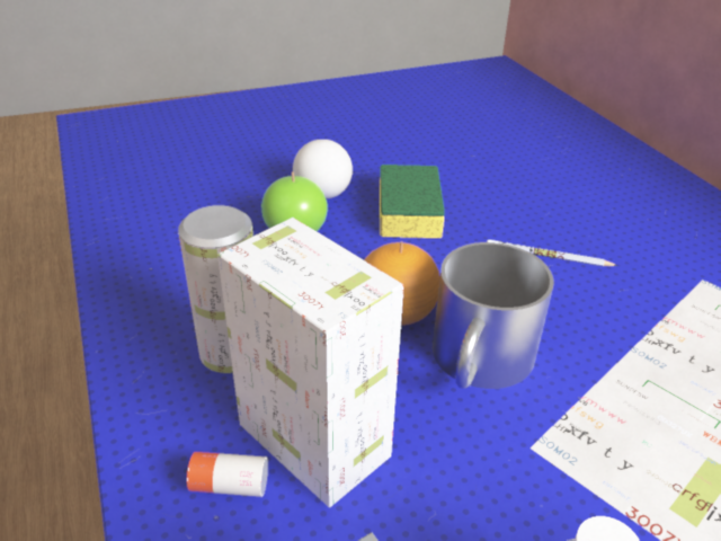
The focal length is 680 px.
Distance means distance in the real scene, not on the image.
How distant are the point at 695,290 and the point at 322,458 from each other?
0.427 m

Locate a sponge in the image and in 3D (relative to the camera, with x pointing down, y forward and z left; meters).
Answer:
(410, 202), at (-0.072, 0.714, -0.053)

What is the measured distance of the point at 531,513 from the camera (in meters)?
0.461

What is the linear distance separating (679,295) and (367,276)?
392 millimetres

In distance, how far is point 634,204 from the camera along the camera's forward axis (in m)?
0.784

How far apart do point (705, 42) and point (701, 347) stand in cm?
40.1

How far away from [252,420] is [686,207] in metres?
0.566

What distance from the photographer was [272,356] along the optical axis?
0.425 meters

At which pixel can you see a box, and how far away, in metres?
[313,354], 0.384 metres

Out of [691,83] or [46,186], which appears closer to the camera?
[691,83]

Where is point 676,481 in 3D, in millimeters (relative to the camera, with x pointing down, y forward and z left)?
(150, 483, -225)

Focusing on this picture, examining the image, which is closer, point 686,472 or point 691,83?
point 686,472

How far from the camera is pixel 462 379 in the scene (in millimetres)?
501

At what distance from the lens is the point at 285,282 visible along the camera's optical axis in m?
0.397

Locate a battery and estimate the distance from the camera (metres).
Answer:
(228,473), 0.453 metres

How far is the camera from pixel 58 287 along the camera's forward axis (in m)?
1.856

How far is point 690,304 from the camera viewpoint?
641 millimetres

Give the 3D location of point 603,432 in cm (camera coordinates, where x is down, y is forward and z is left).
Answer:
(12.3, 51.7, -18.5)

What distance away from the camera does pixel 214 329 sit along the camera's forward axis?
0.524m

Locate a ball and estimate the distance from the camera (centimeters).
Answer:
(325,166), 73.4 centimeters

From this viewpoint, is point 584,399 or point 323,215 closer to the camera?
point 584,399
